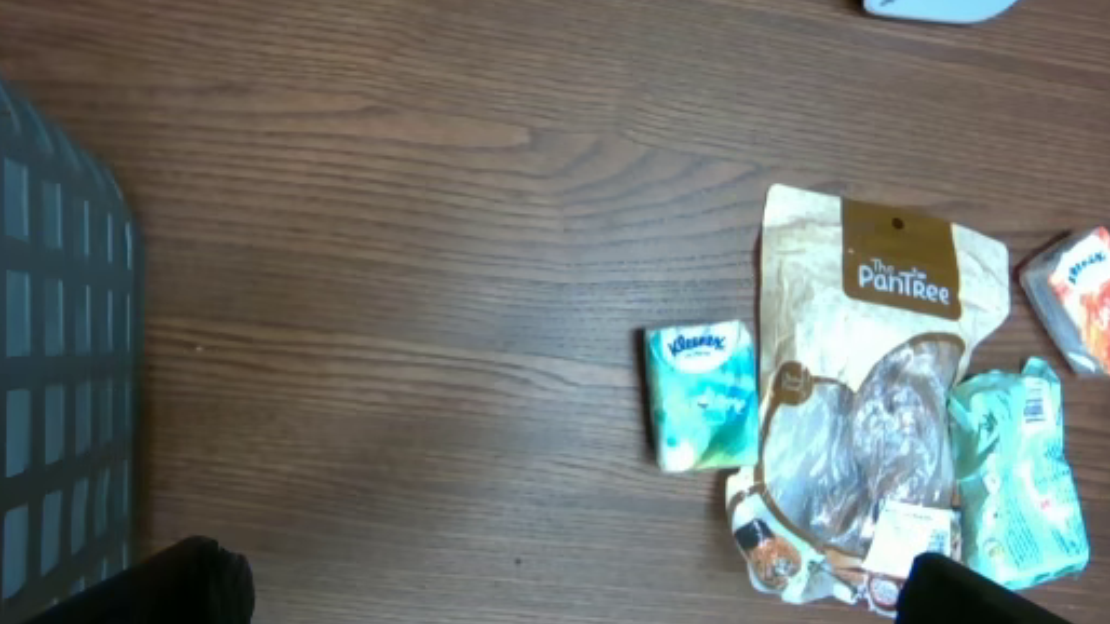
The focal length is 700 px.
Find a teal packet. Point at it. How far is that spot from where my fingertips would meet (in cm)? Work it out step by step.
Where the fingertips would meet: pixel (560, 580), depth ~ 9.5 cm
Teal packet: pixel (1026, 547), depth ~ 38.6 cm
Forward = object depth - fingertip depth = 38.6 - 9.5 = 29.1 cm
Right of the fingertips ~ 25.6 cm
Down from the fingertips ~ 8.6 cm
Total distance = sqrt(forward**2 + right**2 + down**2) = sqrt(29.1**2 + 25.6**2 + 8.6**2) = 39.7 cm
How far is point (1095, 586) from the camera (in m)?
0.426
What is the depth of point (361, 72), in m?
0.370
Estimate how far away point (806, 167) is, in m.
0.405
